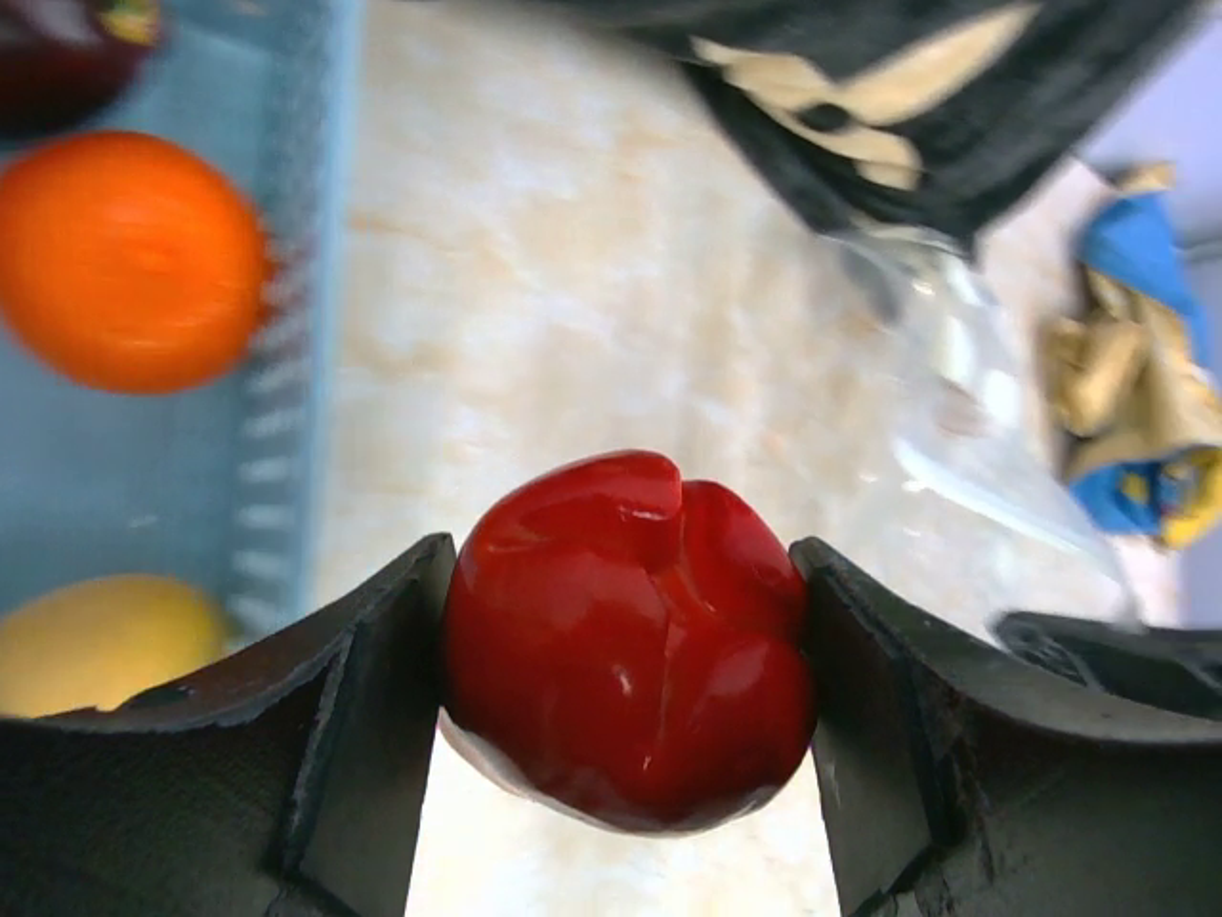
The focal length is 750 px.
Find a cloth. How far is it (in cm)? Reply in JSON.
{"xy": [1131, 386], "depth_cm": 60.9}
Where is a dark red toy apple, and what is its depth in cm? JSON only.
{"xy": [631, 682], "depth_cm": 10.0}
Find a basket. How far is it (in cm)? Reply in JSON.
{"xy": [193, 486], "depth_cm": 26.0}
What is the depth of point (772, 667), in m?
0.108
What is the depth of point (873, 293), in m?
0.495
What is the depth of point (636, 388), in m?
0.379
